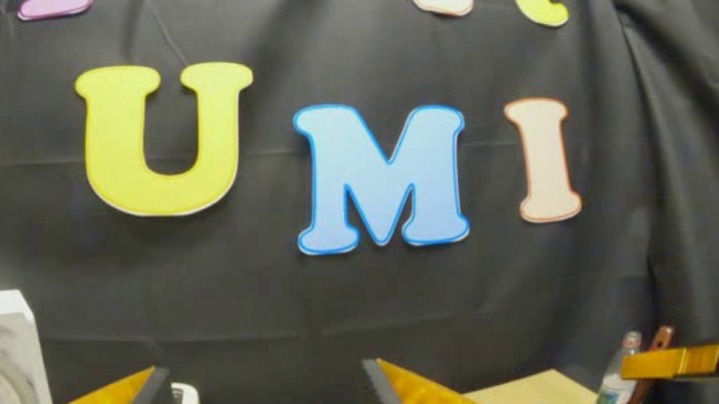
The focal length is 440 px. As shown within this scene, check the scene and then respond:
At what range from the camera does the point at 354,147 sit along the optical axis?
33.68 inches

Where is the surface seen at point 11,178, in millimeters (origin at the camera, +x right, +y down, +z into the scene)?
(-684, -49, 642)

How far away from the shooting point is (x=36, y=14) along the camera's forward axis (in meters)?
0.670

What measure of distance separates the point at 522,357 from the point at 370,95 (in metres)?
0.820

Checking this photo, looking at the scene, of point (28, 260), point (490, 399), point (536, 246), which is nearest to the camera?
point (28, 260)

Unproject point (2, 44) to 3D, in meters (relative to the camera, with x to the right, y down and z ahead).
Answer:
(-0.768, -0.405, 0.637)

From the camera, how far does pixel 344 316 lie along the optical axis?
33.76 inches

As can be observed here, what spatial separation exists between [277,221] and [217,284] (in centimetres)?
18.5

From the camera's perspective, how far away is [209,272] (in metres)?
0.780

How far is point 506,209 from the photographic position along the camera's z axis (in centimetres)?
94.9

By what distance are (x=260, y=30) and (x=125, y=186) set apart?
463 mm

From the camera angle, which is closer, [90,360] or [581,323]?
[90,360]

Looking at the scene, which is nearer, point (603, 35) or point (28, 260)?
point (28, 260)

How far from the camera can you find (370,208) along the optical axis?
0.869 meters

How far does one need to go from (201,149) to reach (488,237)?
652 millimetres

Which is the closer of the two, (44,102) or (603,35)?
(44,102)

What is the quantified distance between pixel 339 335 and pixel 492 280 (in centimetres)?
37.3

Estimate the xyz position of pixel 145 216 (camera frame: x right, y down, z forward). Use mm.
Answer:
(-408, 33, 745)

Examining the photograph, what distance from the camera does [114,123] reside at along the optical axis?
2.378ft

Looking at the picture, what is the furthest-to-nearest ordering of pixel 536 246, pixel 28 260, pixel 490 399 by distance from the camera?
pixel 536 246 > pixel 490 399 > pixel 28 260

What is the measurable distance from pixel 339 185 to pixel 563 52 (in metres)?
0.743

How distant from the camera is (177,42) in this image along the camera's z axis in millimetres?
774

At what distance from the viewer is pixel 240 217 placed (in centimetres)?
80.1
